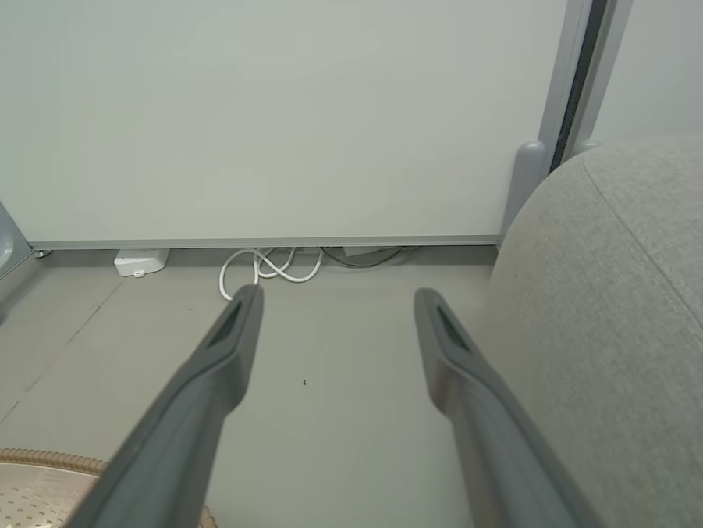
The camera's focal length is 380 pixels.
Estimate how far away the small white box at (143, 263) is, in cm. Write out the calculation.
Physical size ≈ 10.1 cm
Edges: (114, 263), (165, 263)
Size in the image = 165 − 114 = 51 px
Depth = focal length × physical size / size in the image = 380 × 10.1 / 51 = 75.3 cm
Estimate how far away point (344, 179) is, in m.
0.616
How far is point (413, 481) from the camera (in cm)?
43.5
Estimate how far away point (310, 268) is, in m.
0.752
